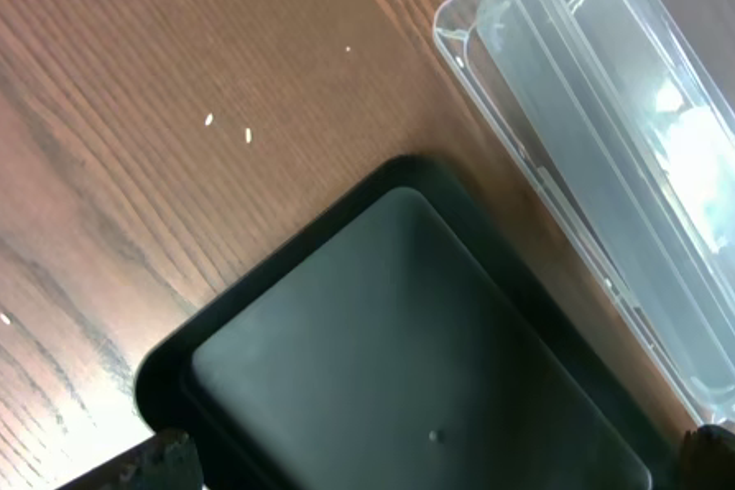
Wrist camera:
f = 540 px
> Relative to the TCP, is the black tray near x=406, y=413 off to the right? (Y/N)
N
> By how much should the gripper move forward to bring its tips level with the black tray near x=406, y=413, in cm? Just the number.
16.4
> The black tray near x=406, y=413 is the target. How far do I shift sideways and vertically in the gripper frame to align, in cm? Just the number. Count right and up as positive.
[-1.7, -13.5]
